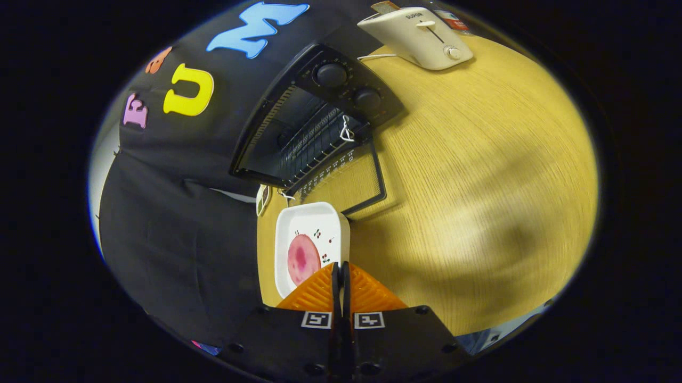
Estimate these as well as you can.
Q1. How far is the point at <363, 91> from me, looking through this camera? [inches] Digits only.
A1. 7.1

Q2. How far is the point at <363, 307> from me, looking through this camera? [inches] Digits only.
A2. 3.2

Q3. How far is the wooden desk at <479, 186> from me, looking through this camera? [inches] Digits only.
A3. 5.9

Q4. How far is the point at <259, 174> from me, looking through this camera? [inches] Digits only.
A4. 13.5

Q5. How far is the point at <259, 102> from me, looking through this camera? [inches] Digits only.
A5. 7.5

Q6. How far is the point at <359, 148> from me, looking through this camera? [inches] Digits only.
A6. 11.3

